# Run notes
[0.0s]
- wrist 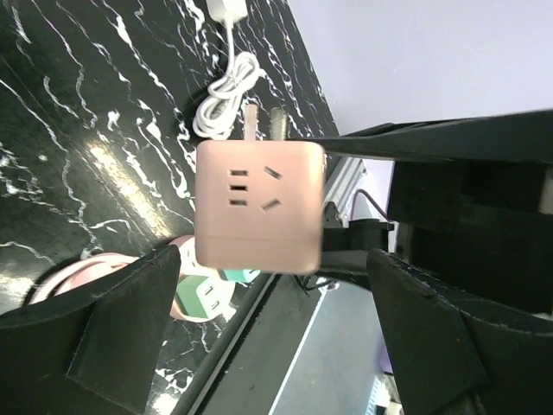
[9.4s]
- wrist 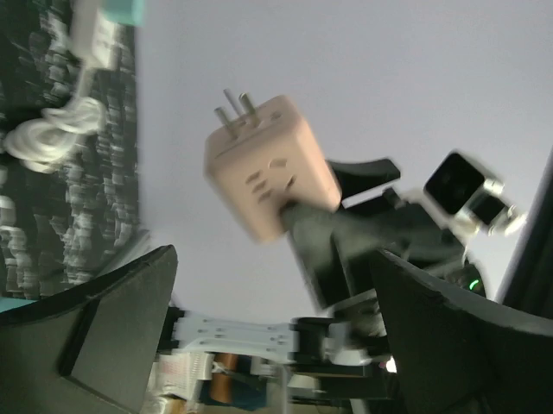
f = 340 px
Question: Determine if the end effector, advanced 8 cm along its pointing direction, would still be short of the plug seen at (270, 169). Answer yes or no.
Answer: no

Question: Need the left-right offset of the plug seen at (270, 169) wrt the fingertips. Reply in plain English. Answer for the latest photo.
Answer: It's 0.2 cm left.

